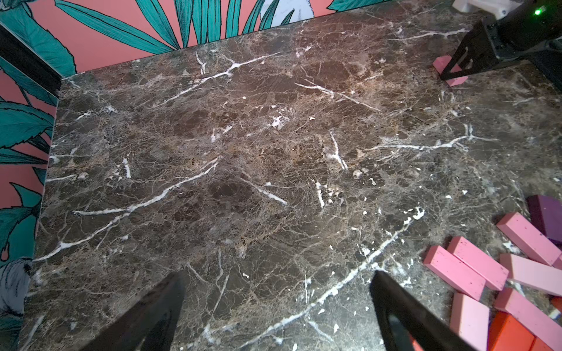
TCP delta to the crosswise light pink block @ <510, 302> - Right by 27.9 centimetres, down by 15.1 centimetres, forward by 8.0 centimetres.
